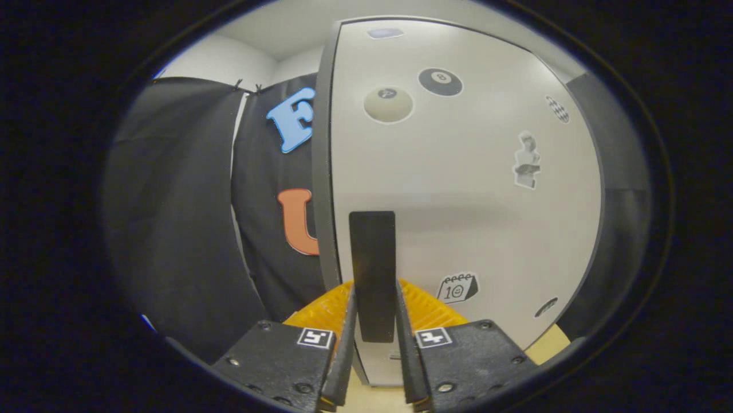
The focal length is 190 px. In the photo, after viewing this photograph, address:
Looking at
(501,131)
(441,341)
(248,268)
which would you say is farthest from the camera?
(248,268)

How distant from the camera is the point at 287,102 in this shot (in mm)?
702

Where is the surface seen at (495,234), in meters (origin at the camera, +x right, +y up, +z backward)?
(0.105, -0.020, -0.136)

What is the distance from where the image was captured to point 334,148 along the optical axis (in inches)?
5.56

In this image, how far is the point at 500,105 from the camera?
0.376 ft

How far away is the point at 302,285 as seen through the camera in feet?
2.249

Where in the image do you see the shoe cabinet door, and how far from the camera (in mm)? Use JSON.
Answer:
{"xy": [458, 189], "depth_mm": 135}

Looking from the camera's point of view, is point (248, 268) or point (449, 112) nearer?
point (449, 112)

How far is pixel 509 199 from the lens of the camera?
0.129 meters

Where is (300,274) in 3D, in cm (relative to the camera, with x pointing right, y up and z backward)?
(-29.0, -27.9, -68.2)

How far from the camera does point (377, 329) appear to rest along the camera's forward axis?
0.130 m

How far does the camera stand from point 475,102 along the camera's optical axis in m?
0.119

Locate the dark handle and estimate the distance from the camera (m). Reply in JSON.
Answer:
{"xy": [372, 270], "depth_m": 0.125}

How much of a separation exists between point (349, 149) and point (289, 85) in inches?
40.08

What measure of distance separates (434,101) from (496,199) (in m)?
0.108

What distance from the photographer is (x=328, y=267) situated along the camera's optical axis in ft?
0.490

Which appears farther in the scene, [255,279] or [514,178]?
[255,279]

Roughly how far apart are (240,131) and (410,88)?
3.199 ft

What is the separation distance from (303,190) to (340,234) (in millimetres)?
587
